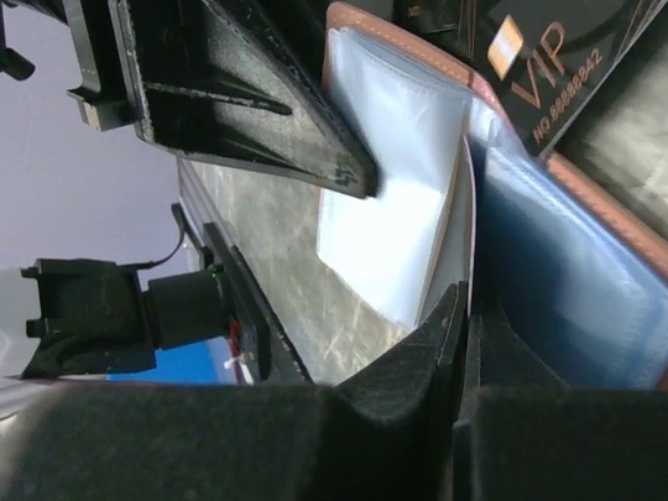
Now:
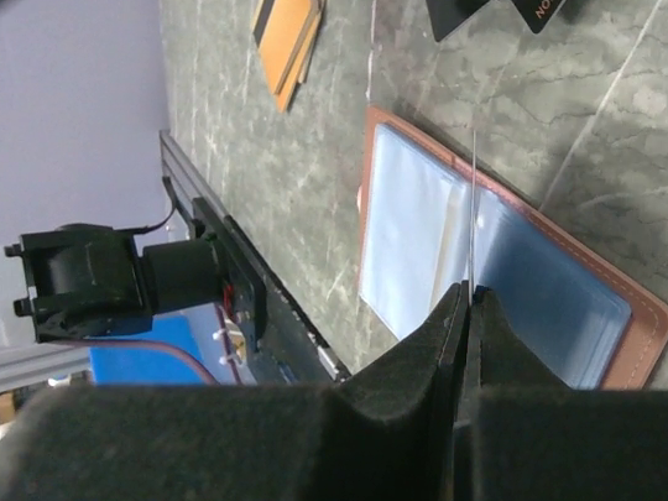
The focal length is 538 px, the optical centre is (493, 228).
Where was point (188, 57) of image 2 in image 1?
hidden
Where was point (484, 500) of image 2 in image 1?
on the gripper
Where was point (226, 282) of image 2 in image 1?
[233, 318]
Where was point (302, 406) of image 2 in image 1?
on the gripper
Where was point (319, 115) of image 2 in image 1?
hidden
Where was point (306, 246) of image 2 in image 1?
[303, 298]
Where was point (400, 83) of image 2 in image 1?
hidden
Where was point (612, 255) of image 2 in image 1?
hidden
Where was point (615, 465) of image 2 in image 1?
on the gripper
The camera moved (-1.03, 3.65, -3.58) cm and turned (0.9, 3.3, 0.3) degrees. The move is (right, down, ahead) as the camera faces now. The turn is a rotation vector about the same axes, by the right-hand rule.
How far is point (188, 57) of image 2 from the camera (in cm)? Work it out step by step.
In image 1: hidden, so can't triangulate
Depth by eye ≈ 52.7 cm
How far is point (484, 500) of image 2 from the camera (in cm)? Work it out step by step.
In image 1: it moves with the camera, so can't triangulate
Depth by eye ≈ 2.9 cm
